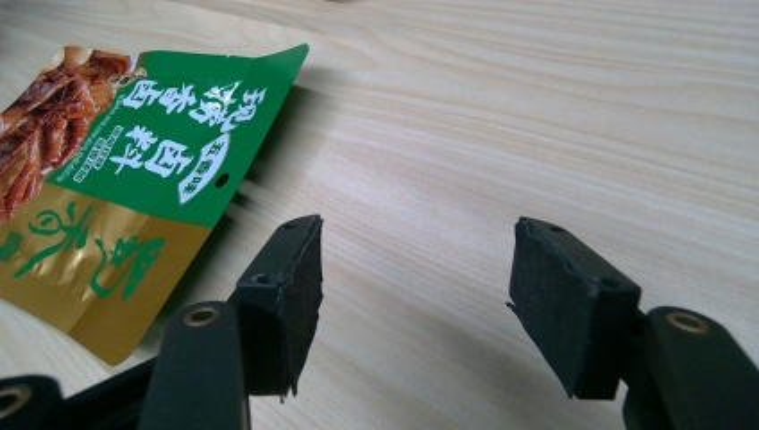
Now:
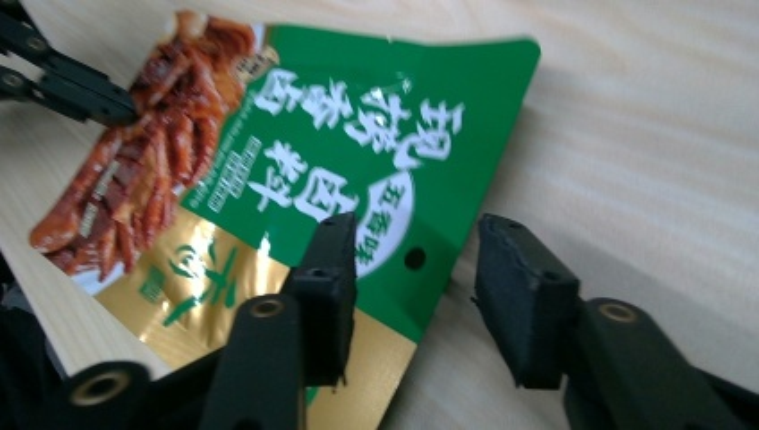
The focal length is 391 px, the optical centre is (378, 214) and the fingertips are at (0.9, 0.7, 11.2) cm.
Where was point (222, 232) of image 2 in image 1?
[82, 195]
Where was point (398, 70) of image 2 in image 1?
[232, 75]
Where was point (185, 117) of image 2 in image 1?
[61, 118]
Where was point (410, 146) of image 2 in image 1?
[232, 117]
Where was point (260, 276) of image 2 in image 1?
[109, 219]
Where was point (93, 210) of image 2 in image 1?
out of view
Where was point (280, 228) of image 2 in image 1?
[130, 183]
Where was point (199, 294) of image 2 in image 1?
[54, 245]
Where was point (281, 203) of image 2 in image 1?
[134, 166]
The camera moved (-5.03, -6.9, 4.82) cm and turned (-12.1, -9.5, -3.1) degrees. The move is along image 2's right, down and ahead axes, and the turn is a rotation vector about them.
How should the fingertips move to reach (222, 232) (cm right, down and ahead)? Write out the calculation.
In image 1: (82, 195)
Lens distortion: small
With the camera's turn undone = (82, 195) rotated by (12.1, 9.5, 3.1) degrees = (169, 103)
Shift in y = 103 - 232 = -129 px
Pixels from centre = 103 - 214 = -111 px
Depth = (focal length * move down - pixels from centre * move ahead) / shift = (391 * (-6.9) - (-111) * 4.82) / (-129) = (-2697.9 - (-535.02)) / (-129) = -2162.88 / (-129) = 16.8 cm
Right of the camera = (x - centre x) * depth / focal length = (222 - 378) * 16.8 / 391 = -6.7 cm
Down from the camera = (y - centre y) * depth / focal length = (232 - 214) * 16.8 / 391 = 0.8 cm
From the fingertips = (right, down, depth) - fingertips = (-6.7, 0.8, 16.8) - (0.9, 0.7, 11.2) = (-7.6, 0.1, 5.6) cm
If I closed now, would that point be between the fingertips? no
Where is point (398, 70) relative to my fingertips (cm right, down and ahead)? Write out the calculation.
In image 1: (232, 75)
Lens distortion: small
With the camera's turn undone = (232, 75) rotated by (12.1, 9.5, 3.1) degrees = (301, -24)
Shift in x = 301 - 398 = -97 px
Pixels from centre = 301 - 378 = -77 px
Depth = (focal length * move right - pixels from centre * move ahead) / shift = (391 * (-5.03) - (-77) * 4.82) / (-97) = (-1966.73 - (-371.14)) / (-97) = -1595.59 / (-97) = 16.4 cm
Right of the camera = (x - centre x) * depth / focal length = (398 - 378) * 16.4 / 391 = 0.8 cm
Down from the camera = (y - centre y) * depth / focal length = (70 - 214) * 16.4 / 391 = -6.0 cm
From the fingertips = (right, down, depth) - fingertips = (0.8, -6.0, 16.4) - (0.9, 0.7, 11.2) = (-0.1, -6.7, 5.2) cm
If I closed now, would that point be between the fingertips? no
